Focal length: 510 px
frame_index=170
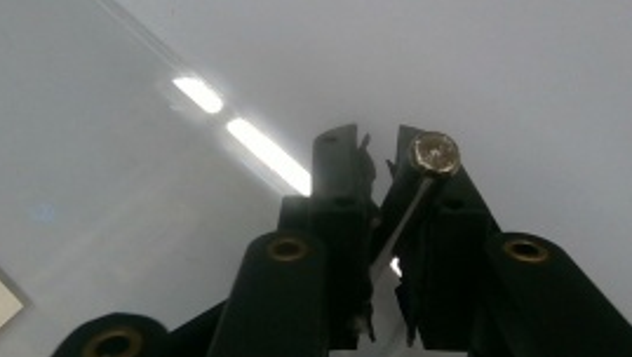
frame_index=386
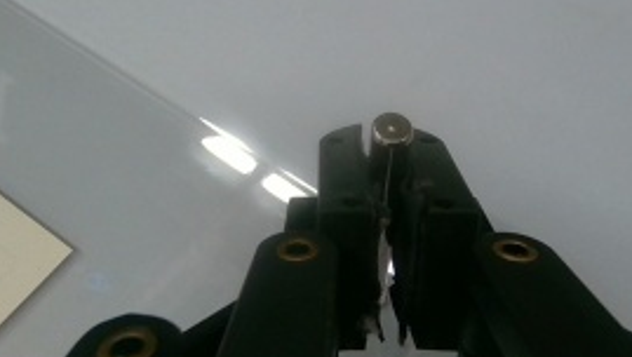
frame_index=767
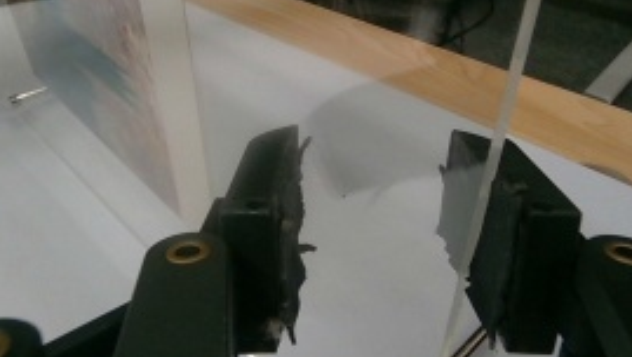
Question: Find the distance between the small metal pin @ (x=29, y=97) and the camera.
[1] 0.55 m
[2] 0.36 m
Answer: [2] 0.36 m

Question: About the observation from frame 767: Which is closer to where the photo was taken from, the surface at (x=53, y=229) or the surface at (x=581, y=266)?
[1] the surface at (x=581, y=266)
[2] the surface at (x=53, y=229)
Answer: [1] the surface at (x=581, y=266)

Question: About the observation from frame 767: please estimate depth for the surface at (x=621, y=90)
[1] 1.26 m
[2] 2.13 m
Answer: [1] 1.26 m

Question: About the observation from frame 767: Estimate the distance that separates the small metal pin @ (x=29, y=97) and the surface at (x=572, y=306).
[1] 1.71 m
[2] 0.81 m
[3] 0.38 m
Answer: [3] 0.38 m

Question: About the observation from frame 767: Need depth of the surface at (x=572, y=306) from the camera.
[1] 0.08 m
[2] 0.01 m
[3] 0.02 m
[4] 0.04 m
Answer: [1] 0.08 m

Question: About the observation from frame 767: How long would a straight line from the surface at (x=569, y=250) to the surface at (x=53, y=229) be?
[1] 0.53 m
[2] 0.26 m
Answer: [2] 0.26 m

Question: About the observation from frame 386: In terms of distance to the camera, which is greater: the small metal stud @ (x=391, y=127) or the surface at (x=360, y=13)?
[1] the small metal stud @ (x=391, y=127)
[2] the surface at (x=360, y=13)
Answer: [2] the surface at (x=360, y=13)

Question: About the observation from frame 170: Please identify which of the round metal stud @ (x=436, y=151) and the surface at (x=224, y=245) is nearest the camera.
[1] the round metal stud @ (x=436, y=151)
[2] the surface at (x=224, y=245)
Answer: [1] the round metal stud @ (x=436, y=151)

